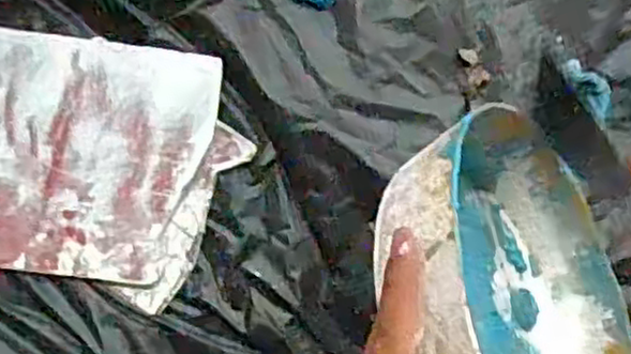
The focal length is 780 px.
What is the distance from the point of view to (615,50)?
0.459 m

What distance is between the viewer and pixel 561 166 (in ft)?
1.382

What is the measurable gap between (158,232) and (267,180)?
0.217ft

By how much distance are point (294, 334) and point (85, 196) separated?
13.6 centimetres

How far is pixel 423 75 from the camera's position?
1.468 feet

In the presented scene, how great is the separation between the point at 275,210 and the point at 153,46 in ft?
0.366

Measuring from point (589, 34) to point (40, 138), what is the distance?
0.317m

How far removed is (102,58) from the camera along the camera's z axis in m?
0.442

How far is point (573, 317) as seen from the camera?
0.435m

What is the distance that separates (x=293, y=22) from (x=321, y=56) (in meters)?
0.025

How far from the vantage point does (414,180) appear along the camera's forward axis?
311 millimetres

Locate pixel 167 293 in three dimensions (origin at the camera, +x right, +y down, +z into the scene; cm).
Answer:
(-8.0, 6.4, 42.7)

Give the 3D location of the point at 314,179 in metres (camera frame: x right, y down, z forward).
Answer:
(0.000, 0.002, 0.435)

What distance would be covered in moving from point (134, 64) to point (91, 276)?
11.8 cm

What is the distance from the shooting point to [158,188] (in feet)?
1.418

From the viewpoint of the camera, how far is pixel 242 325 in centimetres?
42.5

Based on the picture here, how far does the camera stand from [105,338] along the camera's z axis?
1.383 ft

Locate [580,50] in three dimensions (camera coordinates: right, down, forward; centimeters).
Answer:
(15.6, -7.4, 45.8)
